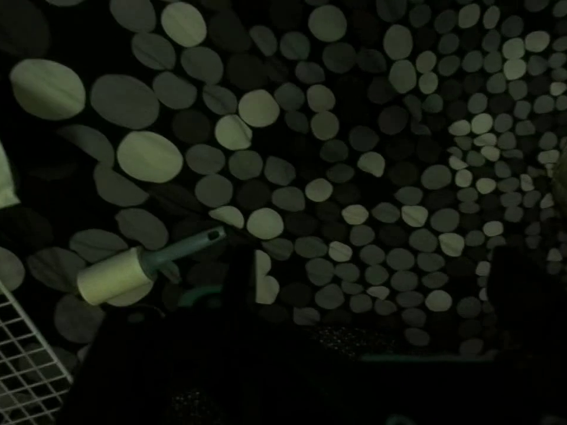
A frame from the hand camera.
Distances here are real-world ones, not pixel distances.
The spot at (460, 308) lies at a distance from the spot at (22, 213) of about 73.2 cm.
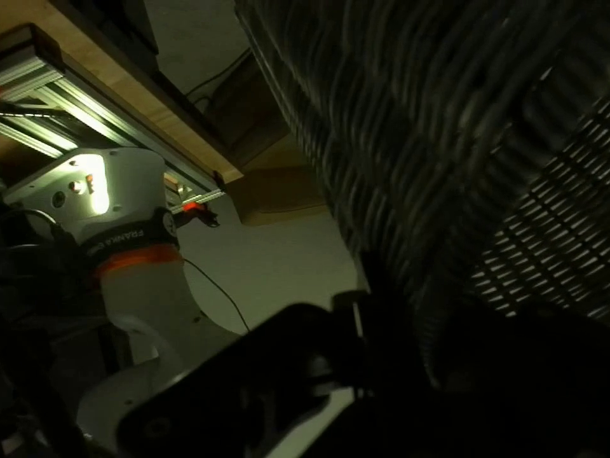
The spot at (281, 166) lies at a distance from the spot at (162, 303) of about 185.5 cm.
